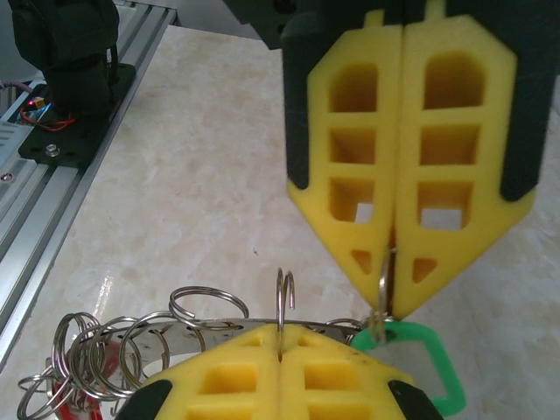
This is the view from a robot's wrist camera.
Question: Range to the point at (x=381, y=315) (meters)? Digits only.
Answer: 0.079

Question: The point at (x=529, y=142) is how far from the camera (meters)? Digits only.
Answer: 0.061

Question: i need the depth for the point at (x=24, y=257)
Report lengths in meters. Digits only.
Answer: 0.296

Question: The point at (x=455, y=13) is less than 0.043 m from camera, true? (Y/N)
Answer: N.

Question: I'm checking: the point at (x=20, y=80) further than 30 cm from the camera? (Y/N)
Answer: Y.

